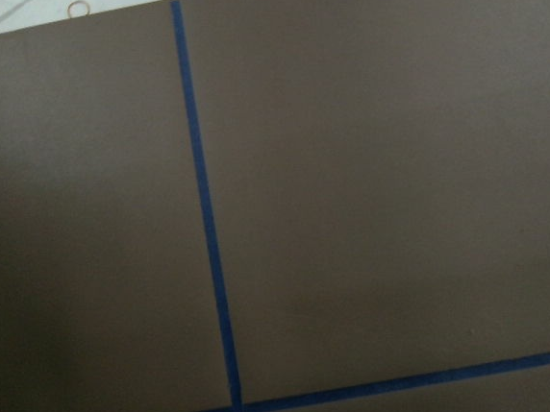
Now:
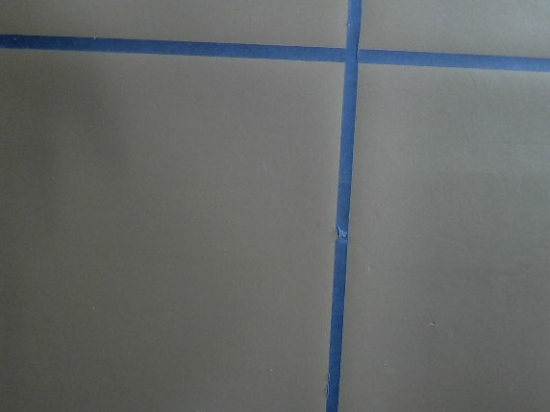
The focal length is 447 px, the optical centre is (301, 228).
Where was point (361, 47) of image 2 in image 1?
[244, 402]
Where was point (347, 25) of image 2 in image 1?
[228, 386]
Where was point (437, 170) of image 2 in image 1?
out of view
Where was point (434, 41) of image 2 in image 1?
[305, 383]
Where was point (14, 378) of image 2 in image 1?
out of view
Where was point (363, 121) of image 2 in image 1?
out of view
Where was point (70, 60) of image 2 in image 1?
out of view
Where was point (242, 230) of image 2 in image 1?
out of view
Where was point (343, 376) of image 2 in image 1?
out of view
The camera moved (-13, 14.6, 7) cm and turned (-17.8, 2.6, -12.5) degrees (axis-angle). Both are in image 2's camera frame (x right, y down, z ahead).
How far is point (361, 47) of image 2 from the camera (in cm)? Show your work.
Same point in image 1: (244, 402)
Lens distortion: small
Without the rotation = (244, 402) rotated by (17.8, -2.6, 12.5) degrees = (208, 240)
Shift in y = 240 - 47 = 193 px
Pixels from centre = 240 - 228 = 12 px
Depth = (focal length * move down - pixels from centre * move ahead) / shift = (447 * 14.6 - 12 * 7) / 193 = (6526.2 - 84) / 193 = 6442.2 / 193 = 33.4 cm
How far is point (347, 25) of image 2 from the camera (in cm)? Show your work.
Same point in image 1: (228, 386)
Lens distortion: small
Without the rotation = (228, 386) rotated by (17.8, -2.6, 12.5) degrees = (195, 222)
Shift in y = 222 - 25 = 197 px
Pixels from centre = 222 - 228 = -6 px
Depth = (focal length * move down - pixels from centre * move ahead) / shift = (447 * 14.6 - (-6) * 7) / 197 = (6526.2 - (-42)) / 197 = 6568.2 / 197 = 33.3 cm
